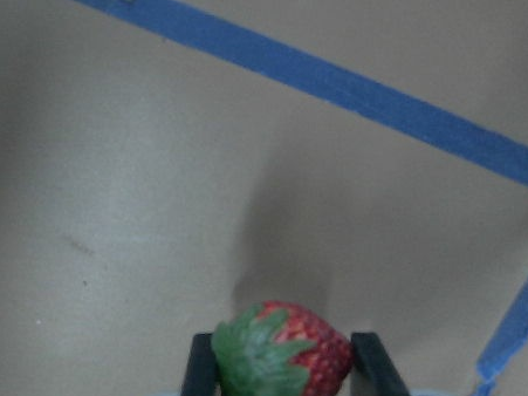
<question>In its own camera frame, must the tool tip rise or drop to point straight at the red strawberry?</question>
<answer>Up.</answer>
